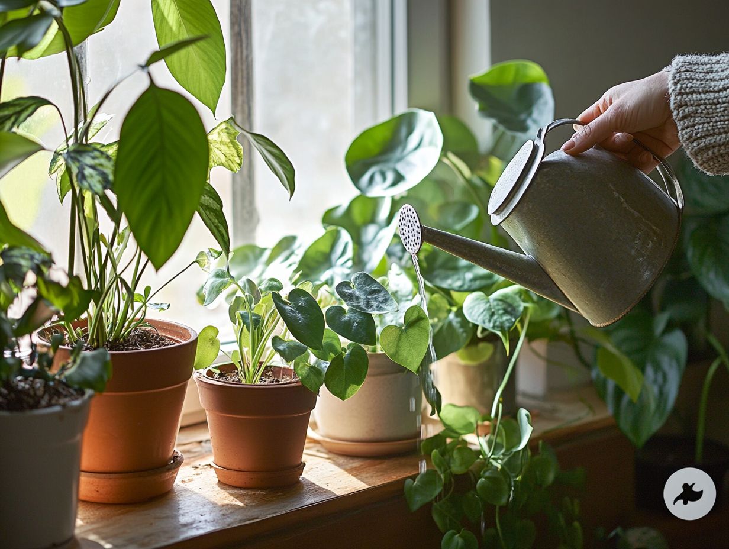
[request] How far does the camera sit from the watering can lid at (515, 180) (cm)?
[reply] approximately 118.0 cm
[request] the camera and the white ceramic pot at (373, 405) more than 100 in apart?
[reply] no
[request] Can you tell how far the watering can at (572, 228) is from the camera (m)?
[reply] approximately 1.182 m
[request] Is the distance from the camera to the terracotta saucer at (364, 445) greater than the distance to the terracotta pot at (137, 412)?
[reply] yes
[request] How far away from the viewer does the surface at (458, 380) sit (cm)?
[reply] approximately 160.5 cm
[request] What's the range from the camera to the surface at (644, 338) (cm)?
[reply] approximately 170.3 cm
